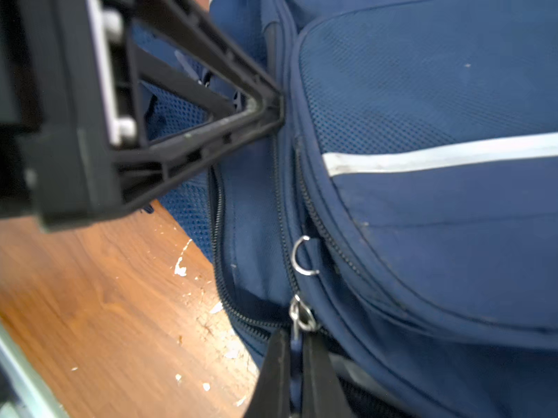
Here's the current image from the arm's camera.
Hey, which is nearer the camera, the surface at (528, 236) or the surface at (394, 123)?
A) the surface at (528, 236) B) the surface at (394, 123)
-> A
From the camera, how far is the surface at (292, 358)?
A) 8.2 cm B) 3.8 cm C) 5.6 cm
-> A
Is the surface at (162, 342) nearer to the point the photo was taken from than the surface at (450, 56)?
A) Yes B) No
-> B
Could you tell me how far apart the surface at (162, 342) and the surface at (394, 123) really are?
A) 36.5 cm B) 64.5 cm C) 114.2 cm D) 20.6 cm
-> D
